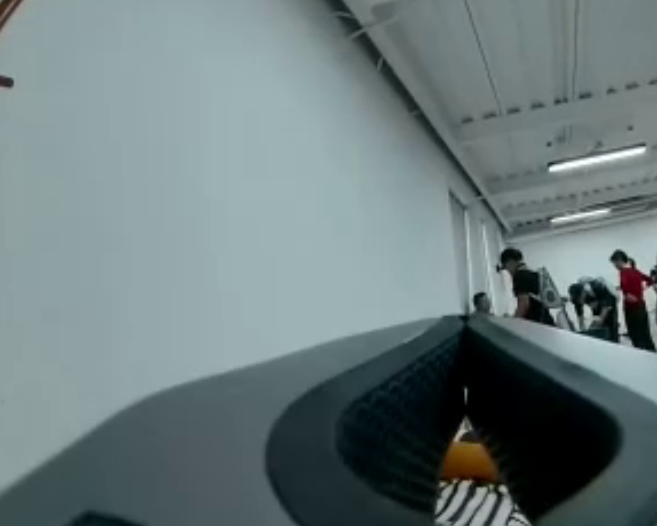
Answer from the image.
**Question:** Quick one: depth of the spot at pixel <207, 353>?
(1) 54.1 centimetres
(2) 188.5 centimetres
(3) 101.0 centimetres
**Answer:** (3)

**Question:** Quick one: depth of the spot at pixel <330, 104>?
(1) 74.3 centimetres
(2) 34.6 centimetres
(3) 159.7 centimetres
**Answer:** (3)

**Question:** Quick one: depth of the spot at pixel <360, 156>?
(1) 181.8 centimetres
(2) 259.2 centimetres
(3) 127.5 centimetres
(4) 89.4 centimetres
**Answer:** (1)

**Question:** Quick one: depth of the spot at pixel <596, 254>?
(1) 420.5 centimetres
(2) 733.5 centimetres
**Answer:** (1)

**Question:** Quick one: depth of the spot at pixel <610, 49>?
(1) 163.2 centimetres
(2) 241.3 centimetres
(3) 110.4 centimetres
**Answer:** (1)

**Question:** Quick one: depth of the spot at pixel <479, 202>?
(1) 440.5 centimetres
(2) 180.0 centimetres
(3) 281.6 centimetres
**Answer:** (1)

